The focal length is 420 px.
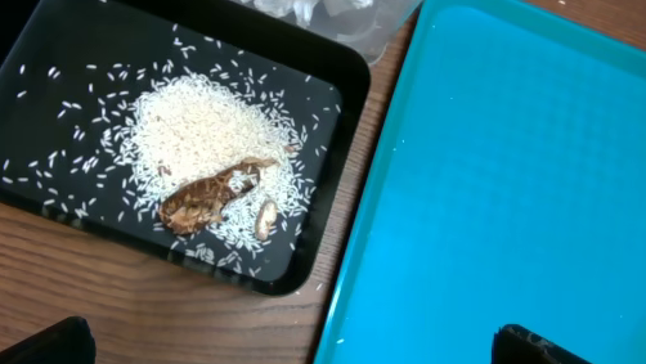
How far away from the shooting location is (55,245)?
270mm

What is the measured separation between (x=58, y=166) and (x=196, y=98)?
0.355 ft

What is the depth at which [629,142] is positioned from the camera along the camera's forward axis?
392mm

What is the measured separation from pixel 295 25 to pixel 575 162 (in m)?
0.27

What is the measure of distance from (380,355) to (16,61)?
0.34 metres

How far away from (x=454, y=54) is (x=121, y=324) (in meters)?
0.34

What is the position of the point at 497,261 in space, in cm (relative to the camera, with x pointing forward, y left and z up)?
(33.5, -13.6, -6.3)

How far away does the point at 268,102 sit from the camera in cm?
32.4

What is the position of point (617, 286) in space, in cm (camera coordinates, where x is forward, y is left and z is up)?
(35.2, -23.9, -8.5)

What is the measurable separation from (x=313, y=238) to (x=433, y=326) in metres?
0.11

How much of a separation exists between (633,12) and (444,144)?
0.26 metres

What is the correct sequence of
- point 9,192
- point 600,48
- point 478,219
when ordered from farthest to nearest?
1. point 600,48
2. point 478,219
3. point 9,192

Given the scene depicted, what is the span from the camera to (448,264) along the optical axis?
32.6 centimetres

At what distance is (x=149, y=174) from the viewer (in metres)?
0.29

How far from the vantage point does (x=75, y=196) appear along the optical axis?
0.28m

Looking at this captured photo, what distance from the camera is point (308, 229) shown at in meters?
0.30

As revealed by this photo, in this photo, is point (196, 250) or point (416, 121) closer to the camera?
point (196, 250)

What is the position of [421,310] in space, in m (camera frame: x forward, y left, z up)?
(0.312, -0.073, -0.096)

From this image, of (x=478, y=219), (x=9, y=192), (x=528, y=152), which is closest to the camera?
(x=9, y=192)

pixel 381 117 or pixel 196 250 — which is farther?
pixel 381 117

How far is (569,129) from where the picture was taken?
381mm

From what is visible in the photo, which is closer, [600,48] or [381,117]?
[381,117]

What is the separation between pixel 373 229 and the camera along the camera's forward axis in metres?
0.32
